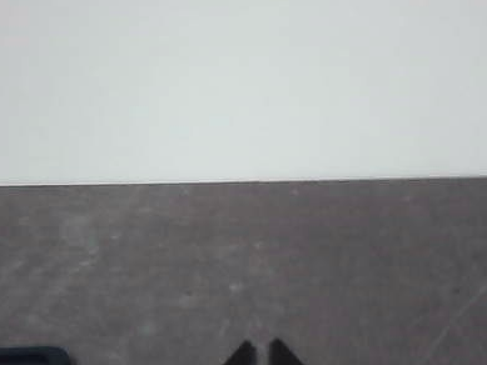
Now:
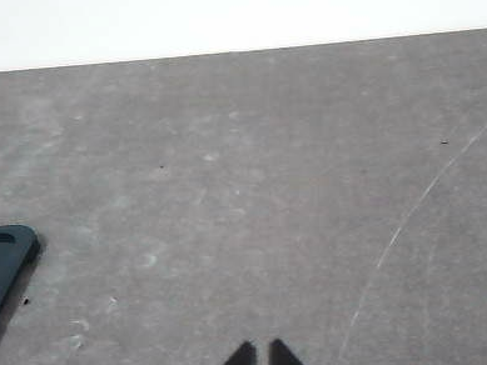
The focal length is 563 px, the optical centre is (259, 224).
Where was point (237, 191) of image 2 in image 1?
[258, 325]
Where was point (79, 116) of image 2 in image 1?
[115, 236]
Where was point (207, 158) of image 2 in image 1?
[232, 287]
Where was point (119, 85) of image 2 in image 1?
[153, 207]
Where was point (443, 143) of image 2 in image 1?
[455, 291]
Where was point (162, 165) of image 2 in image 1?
[189, 292]
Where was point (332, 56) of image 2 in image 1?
[351, 193]
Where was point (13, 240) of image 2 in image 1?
[46, 362]
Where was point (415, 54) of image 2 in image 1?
[428, 197]
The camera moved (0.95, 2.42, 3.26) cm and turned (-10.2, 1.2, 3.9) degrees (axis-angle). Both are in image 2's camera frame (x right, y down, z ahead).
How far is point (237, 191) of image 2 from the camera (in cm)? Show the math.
In image 1: (258, 325)
Lens distortion: small
With the camera's turn undone = (258, 325) rotated by (10.2, -1.2, -3.9) degrees = (250, 224)
Parallax in y = 224 − 191 = 33 px
Pixels from centre = 224 − 224 = 0 px
Depth = (focal length × move down − pixels from centre × move ahead) ÷ parallax = (563 × 2.42 − 0 × 3.26) ÷ 33 = (1362.46 − 0) ÷ 33 = 1362.46 ÷ 33 = 41.3 cm
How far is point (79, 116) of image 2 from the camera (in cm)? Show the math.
In image 1: (115, 236)
Lens distortion: small
With the camera's turn undone = (115, 236) rotated by (10.2, -1.2, -3.9) degrees = (98, 145)
Parallax in y = 145 − 116 = 29 px
Pixels from centre = 145 − 224 = -79 px
Depth = (focal length × move down − pixels from centre × move ahead) ÷ parallax = (563 × 2.42 − (-79) × 3.26) ÷ 29 = (1362.46 − (-257.54)) ÷ 29 = 1620 ÷ 29 = 55.9 cm
